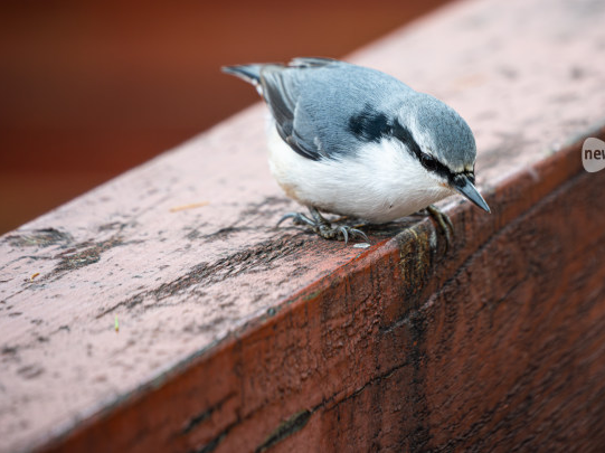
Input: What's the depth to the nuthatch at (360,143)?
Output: Approx. 54.7 centimetres.
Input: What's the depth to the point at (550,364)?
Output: Approx. 50.6 centimetres.
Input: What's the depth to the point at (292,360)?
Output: Approx. 42.8 centimetres.
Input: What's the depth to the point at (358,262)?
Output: Approx. 45.8 centimetres.
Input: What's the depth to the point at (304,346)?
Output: Approx. 43.2 centimetres.
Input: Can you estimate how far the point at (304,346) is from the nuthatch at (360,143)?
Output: Approx. 13.2 centimetres.
